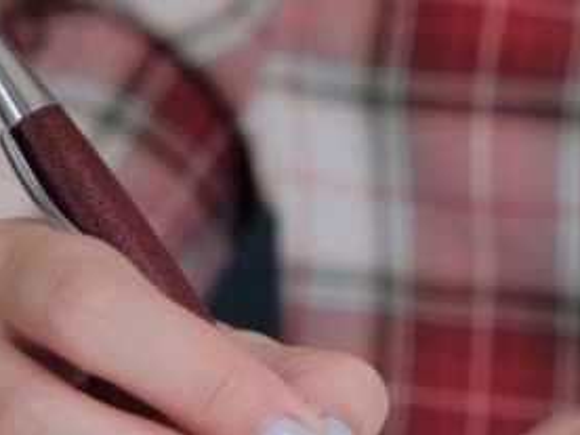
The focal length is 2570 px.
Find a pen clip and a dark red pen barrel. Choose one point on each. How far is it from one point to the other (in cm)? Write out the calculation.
Pen clip: at (32, 179), depth ≈ 41.9 cm
Dark red pen barrel: at (99, 219), depth ≈ 41.4 cm
Difference in the image plane ≈ 1.3 cm
Depth difference = 41.9 - 41.4 = 0.5 cm
Straight-line distance = √(difference in the image plane² + depth difference²) = √(1.3² + 0.5²) = 1.4 cm
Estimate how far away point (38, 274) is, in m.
0.400
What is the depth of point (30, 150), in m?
0.416
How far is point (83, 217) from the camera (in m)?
0.415
